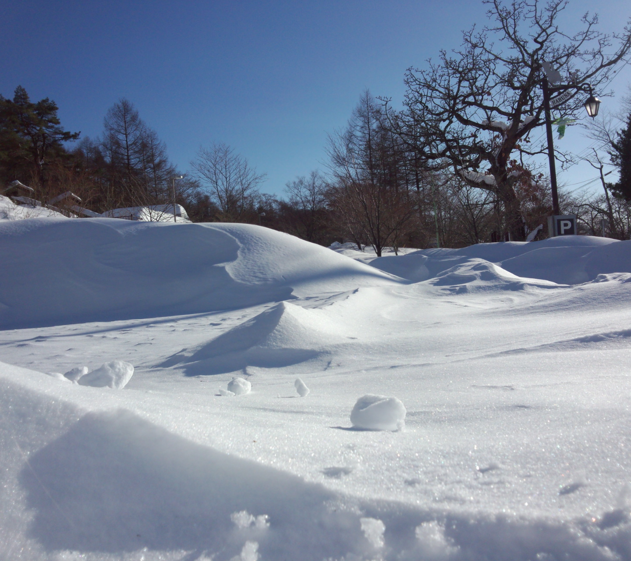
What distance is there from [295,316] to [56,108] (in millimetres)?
30947

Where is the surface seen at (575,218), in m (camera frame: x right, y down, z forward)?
(5.88, -1.41, 9.09)

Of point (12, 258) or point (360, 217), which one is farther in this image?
point (360, 217)

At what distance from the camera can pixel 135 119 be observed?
27891mm

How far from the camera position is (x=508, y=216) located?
42.4 ft

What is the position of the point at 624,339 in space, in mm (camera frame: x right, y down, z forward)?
(1547, 293, 2014)

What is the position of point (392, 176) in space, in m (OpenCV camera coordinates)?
(3.33, -4.49, 17.45)

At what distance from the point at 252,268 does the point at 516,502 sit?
537 cm

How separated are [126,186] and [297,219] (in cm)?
1468

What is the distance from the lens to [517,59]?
44.1 feet

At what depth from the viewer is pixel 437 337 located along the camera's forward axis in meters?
2.77

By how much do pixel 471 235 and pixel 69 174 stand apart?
18.8m

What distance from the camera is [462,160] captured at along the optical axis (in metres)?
14.1

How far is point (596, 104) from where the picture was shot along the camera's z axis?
912cm

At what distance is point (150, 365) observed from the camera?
2826 mm

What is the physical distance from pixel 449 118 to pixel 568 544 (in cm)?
1552

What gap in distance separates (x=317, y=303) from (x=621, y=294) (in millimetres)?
2734

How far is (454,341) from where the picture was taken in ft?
8.61

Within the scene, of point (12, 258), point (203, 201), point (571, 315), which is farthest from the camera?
point (203, 201)

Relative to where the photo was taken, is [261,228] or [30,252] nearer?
[30,252]

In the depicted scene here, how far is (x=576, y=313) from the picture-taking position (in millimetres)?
3033

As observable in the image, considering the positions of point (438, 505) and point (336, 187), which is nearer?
point (438, 505)

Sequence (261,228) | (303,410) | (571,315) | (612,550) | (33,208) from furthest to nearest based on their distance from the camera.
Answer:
1. (33,208)
2. (261,228)
3. (571,315)
4. (303,410)
5. (612,550)
